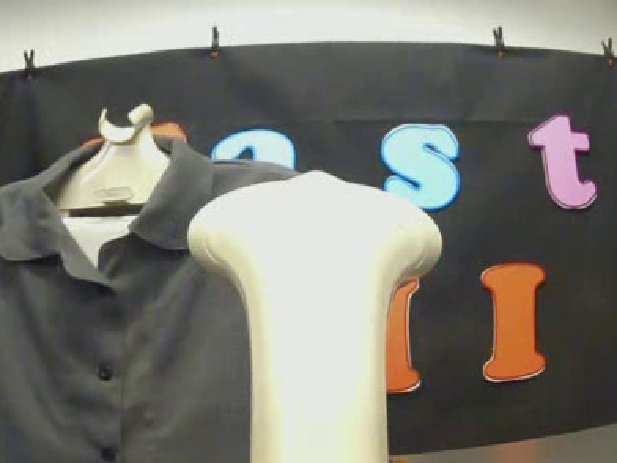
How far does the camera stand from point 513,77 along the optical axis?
4.458ft

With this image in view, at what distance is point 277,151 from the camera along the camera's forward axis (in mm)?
1280

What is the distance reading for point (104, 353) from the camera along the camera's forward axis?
19.26 inches

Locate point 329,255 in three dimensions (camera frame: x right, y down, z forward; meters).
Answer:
(0.006, 0.008, 0.147)

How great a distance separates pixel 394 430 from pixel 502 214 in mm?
667

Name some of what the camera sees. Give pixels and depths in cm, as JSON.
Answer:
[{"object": "shirt", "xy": [70, 380], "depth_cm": 48.0}]

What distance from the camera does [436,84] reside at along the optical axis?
1.350 metres

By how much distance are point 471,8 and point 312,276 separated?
2.183 meters

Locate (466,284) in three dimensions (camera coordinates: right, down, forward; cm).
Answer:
(38.1, 14.3, 119.4)

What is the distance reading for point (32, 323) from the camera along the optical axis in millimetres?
500

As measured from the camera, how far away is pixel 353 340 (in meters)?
0.130

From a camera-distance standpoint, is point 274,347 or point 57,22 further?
point 57,22

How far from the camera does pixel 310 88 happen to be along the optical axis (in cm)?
134.2

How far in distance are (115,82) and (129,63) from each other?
0.084 m

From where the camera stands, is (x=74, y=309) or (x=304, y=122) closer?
(x=74, y=309)

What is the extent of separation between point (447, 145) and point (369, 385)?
1246mm

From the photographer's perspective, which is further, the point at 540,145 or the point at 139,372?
the point at 540,145

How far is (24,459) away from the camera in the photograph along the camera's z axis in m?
0.444
